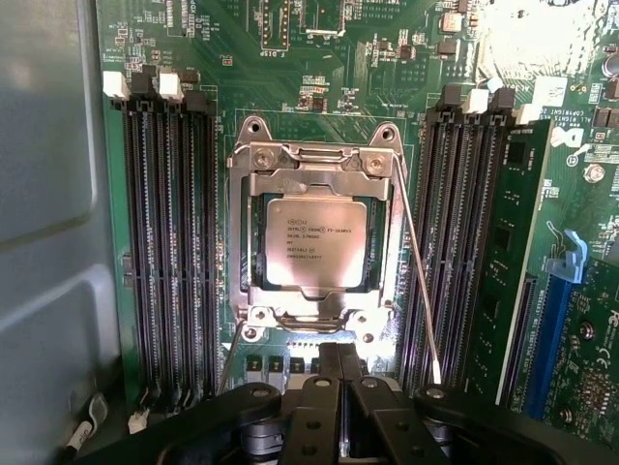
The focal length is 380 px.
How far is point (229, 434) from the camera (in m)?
0.089
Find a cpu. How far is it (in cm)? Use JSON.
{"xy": [315, 242], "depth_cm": 16.5}
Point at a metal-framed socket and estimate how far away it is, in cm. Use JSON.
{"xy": [314, 164], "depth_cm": 15.9}
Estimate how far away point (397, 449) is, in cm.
7.4
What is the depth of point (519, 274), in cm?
14.4
